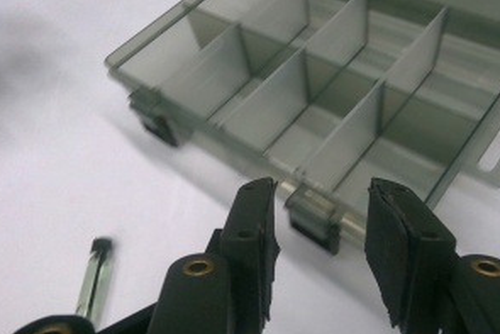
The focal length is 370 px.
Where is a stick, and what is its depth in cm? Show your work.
Position in the image: (95, 277)
Edge pixels: (83, 277), (109, 283)
Size in pixels = sqrt((109 - 83)^2 + (283 - 277)^2) = 27 px
Actual size ≈ 1.3 cm
Distance from the camera = focal length * actual size / size in pixels = 370 * 1.3 / 27 = 17.8 cm
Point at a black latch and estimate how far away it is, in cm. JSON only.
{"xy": [314, 224], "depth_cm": 15.8}
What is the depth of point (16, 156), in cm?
24.3
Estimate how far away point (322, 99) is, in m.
0.21
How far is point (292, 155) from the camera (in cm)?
20.9
